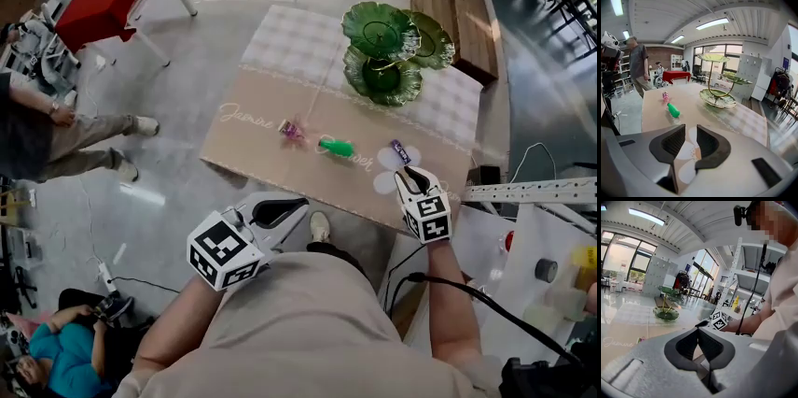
camera range to the dish at (718, 98) (m): 0.41
the spot at pixel (674, 56) observed depth (m): 3.82
measured depth of the spot at pixel (695, 53) (m): 4.03
the spot at pixel (727, 71) depth (from camera) (m): 3.11
